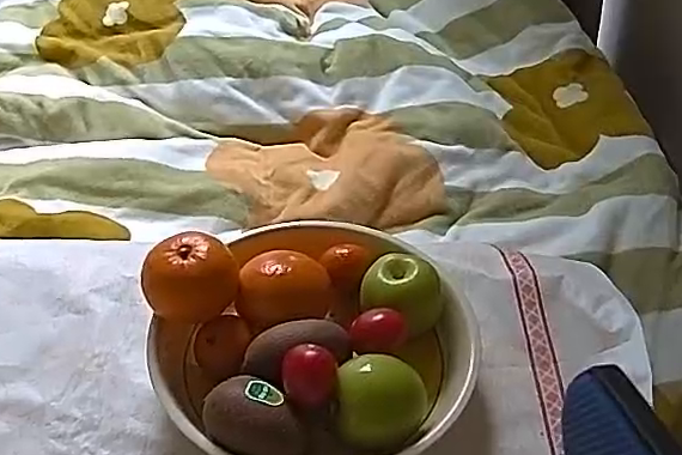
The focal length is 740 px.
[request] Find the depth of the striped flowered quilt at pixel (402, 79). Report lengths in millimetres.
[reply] Around 961 mm
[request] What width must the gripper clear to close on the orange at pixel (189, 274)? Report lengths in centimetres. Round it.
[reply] Around 6 cm
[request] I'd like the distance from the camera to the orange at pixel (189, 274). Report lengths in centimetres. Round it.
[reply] Around 42 cm
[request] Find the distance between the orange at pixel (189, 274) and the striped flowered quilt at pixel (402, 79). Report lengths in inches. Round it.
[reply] Around 24 in
